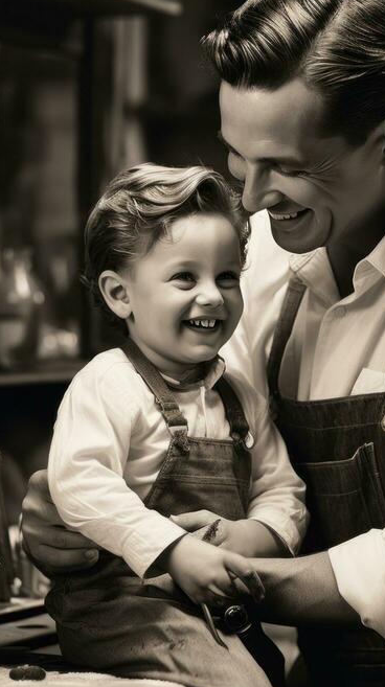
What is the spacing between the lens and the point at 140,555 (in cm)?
164

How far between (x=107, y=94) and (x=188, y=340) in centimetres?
268

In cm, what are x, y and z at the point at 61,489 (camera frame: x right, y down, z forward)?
(-16, 17, 169)

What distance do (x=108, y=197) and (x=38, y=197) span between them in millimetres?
1691

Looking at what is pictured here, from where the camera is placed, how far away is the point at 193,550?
1.64 metres

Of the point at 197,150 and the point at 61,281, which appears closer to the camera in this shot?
the point at 61,281

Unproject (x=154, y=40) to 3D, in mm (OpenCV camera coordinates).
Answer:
(-140, -1113, 5186)

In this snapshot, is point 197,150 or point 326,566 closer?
point 326,566

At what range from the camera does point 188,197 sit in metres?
1.80

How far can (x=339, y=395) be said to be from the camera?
1.95m

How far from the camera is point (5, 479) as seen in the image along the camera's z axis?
2.84 metres

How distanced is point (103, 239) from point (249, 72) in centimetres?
29

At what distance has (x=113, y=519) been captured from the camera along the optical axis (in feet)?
5.43

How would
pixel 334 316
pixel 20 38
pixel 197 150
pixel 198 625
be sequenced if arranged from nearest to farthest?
pixel 198 625
pixel 334 316
pixel 20 38
pixel 197 150

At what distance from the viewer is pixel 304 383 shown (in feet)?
6.66

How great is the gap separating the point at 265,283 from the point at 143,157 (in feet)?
10.2

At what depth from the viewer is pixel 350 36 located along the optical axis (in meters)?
1.78

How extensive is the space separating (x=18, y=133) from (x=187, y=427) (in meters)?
2.01

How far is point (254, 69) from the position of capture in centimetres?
177

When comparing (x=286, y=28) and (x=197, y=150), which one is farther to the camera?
(x=197, y=150)

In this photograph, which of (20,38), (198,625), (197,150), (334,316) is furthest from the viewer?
(197,150)

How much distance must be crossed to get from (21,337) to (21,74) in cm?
81

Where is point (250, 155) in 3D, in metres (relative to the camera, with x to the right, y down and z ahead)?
(0.07, -0.24, 1.79)
